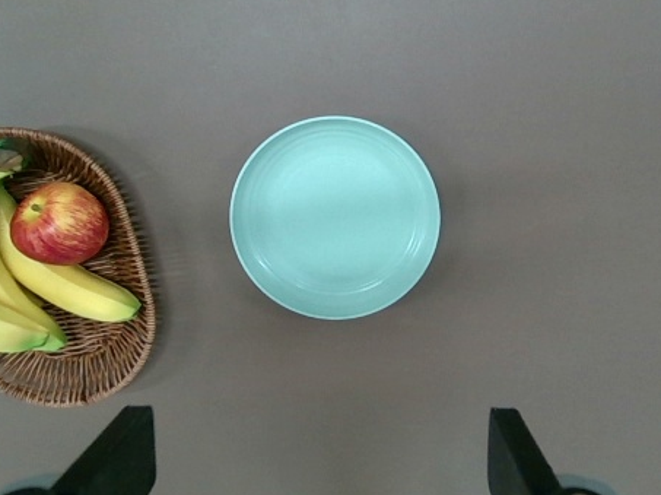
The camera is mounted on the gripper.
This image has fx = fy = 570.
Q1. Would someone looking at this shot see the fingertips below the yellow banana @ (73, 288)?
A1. yes

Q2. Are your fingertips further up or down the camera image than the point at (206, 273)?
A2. down

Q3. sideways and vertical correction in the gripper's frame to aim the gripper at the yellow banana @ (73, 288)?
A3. 253 mm to the left, 44 mm down

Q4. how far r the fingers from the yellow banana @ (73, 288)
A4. 435 mm

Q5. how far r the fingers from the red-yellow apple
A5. 405 mm

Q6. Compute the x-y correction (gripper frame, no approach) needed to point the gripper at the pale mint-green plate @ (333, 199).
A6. 15 mm to the left, 35 mm up

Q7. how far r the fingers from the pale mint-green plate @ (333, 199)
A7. 394 mm

